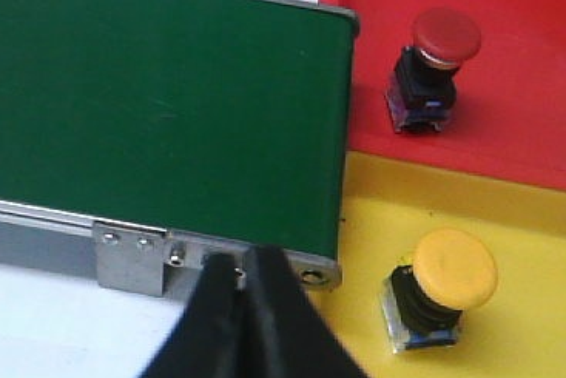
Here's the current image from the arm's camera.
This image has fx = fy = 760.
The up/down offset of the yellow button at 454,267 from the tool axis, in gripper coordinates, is 11.5 centimeters down.
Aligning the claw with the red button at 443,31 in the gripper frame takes 10.4 centimeters to the right and 3.8 centimeters down.
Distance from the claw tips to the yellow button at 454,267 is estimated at 24.1 centimeters.
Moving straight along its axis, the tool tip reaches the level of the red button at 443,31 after 30.2 centimeters.
